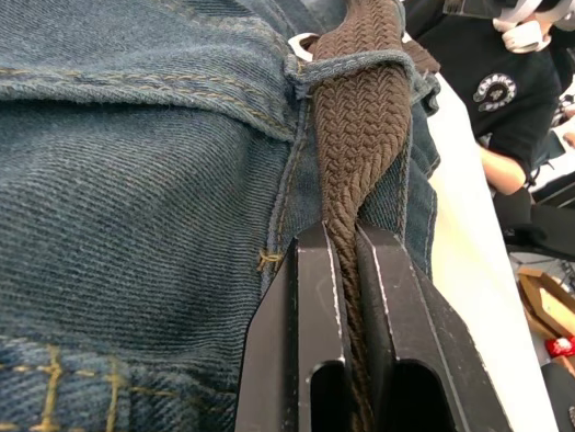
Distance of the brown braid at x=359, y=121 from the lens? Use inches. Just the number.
4.2
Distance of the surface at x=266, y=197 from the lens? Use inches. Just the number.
4.5
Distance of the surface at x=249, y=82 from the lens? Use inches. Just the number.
4.6
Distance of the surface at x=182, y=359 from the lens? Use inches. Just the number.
3.0
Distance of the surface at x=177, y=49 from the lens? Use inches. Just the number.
4.5
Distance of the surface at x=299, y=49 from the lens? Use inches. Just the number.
5.7
